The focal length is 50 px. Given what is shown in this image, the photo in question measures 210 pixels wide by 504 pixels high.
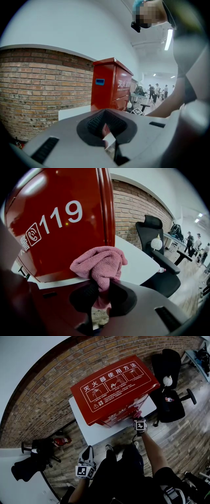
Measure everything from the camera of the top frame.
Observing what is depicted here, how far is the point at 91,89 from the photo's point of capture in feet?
2.488

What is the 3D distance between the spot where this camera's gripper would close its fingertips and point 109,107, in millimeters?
160

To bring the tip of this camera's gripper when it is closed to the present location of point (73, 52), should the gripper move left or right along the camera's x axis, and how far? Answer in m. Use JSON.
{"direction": "left", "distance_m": 0.325}

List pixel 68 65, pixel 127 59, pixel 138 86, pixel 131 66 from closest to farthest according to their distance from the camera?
pixel 68 65 < pixel 127 59 < pixel 131 66 < pixel 138 86

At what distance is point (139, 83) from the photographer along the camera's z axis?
2.912m

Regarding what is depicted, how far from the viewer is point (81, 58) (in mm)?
587

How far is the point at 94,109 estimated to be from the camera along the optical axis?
1.098ft

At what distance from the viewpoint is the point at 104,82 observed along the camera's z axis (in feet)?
0.895

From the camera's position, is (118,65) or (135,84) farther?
(135,84)

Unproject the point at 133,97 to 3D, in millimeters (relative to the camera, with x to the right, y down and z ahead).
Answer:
(1967, 921, 3003)

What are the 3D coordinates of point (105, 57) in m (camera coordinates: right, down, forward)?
(0.009, -0.410, 0.704)

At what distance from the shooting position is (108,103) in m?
0.258

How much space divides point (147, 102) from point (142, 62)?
270.6 centimetres

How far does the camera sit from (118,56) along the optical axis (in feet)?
3.095

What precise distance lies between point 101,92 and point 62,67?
53.6cm

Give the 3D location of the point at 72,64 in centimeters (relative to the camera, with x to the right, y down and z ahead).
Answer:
(-39.2, -23.9, 52.0)

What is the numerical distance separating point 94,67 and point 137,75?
121.14 inches

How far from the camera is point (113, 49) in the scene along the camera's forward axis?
0.817 m

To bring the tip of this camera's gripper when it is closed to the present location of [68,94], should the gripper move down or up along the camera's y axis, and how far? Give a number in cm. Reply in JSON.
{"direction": "down", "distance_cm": 7.4}

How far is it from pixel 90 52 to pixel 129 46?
1651 millimetres

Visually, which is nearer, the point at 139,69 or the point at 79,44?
the point at 79,44

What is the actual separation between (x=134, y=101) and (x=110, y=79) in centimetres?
370.2

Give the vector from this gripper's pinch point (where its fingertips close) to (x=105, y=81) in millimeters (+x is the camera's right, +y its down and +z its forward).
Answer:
(-1, -67, 158)

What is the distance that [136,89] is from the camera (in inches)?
90.01

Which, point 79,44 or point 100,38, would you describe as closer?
point 79,44

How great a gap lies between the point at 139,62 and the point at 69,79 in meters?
3.793

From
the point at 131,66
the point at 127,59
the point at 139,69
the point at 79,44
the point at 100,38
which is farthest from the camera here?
the point at 139,69
